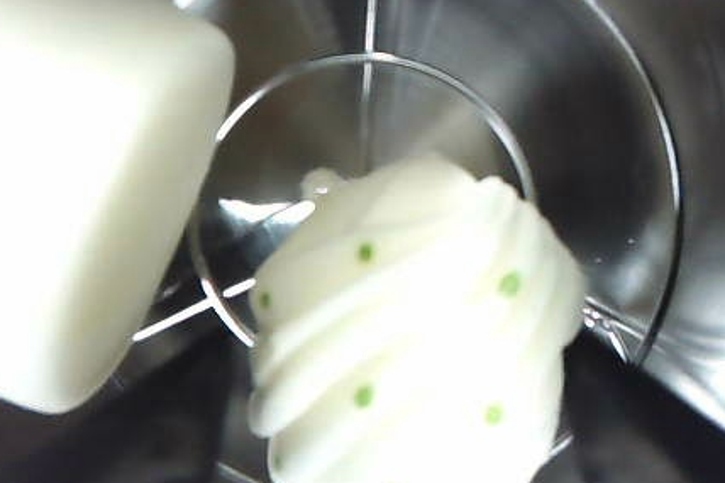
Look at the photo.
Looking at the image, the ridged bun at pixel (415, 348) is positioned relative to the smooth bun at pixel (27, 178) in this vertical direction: down.
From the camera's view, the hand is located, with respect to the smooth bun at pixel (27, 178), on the right.
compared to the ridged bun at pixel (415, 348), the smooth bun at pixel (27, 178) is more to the left in this shot.
